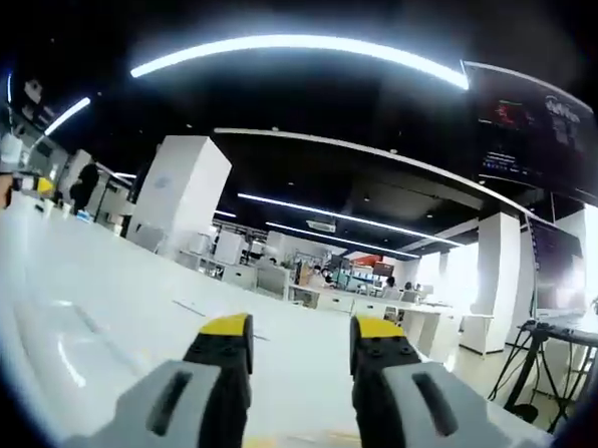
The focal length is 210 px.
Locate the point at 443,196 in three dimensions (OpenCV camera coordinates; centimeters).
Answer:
(262.4, -49.6, 316.1)

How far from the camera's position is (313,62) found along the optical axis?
1759 millimetres

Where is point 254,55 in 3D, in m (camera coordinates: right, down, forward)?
(-0.502, -1.870, 1.752)

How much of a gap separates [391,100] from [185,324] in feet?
8.668

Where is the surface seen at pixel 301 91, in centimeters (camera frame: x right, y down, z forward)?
(2.6, -160.1, 219.5)

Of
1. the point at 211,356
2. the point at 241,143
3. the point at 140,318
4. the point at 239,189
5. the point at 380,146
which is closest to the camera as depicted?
the point at 211,356

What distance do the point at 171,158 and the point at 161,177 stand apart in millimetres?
375

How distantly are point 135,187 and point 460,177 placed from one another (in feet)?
18.141

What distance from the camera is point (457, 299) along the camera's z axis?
144.65 inches

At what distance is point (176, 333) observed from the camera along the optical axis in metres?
0.310

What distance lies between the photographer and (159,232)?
1.686 m

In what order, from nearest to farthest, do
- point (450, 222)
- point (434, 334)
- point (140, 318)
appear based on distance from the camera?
point (140, 318)
point (434, 334)
point (450, 222)

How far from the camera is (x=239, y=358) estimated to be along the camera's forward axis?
0.067 metres

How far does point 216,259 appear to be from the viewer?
260.4 centimetres

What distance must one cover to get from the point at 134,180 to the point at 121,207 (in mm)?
573

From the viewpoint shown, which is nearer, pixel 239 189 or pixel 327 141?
pixel 327 141

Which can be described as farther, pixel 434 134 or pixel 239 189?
pixel 239 189

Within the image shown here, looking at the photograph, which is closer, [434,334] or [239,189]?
[434,334]

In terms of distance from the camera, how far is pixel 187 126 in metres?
3.035

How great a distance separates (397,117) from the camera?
217.7 centimetres

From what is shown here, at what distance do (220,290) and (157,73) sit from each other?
3.176 meters

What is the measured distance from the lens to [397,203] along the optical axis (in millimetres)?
3920

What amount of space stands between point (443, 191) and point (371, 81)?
7.692 ft
